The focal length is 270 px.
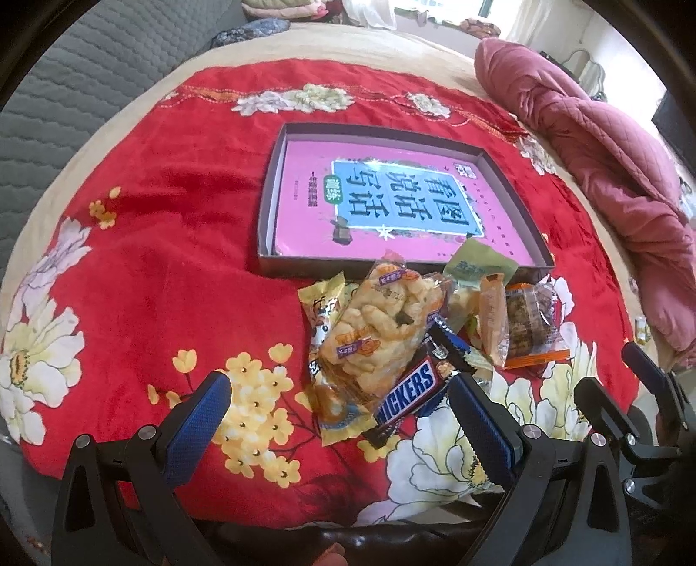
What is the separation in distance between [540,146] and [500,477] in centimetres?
67.7

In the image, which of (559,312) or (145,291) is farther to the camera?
(559,312)

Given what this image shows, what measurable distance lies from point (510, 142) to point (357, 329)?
56.7 centimetres

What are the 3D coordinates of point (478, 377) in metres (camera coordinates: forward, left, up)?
(0.176, -0.101, -0.059)

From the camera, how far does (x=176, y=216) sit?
0.773 ft

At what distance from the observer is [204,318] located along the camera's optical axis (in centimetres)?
17.9

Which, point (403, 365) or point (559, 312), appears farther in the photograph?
point (559, 312)

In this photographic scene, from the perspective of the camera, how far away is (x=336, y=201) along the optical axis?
0.262 m

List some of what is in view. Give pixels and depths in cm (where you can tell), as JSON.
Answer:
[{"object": "box", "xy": [278, 191], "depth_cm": 26.1}, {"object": "red blanket", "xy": [165, 261], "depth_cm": 19.0}, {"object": "clear puffed-snack bag", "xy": [376, 330]}, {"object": "pink book", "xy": [391, 209], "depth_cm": 26.5}]

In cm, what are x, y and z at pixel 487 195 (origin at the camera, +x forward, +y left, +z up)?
(30.9, -19.8, 14.0)

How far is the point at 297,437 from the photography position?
0.154 meters

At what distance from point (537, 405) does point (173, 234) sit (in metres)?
0.380

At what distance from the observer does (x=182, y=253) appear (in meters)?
0.200

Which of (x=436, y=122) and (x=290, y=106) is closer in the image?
(x=290, y=106)

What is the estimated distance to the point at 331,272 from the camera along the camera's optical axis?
0.205 m

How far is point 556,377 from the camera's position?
194mm

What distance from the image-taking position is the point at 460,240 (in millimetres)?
260

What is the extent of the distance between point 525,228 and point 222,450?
0.376 m
